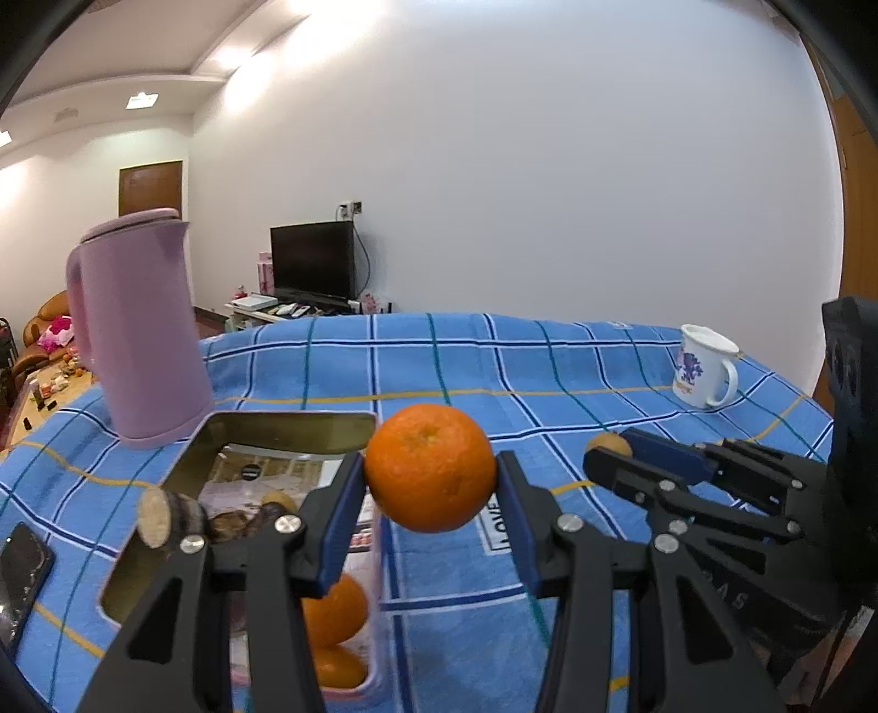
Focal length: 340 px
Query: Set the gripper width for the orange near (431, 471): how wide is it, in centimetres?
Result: It measures about 4.3 centimetres.
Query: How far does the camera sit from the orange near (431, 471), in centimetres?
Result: Approximately 10.0 centimetres.
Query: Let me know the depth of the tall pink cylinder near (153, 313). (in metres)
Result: Roughly 0.231 metres.
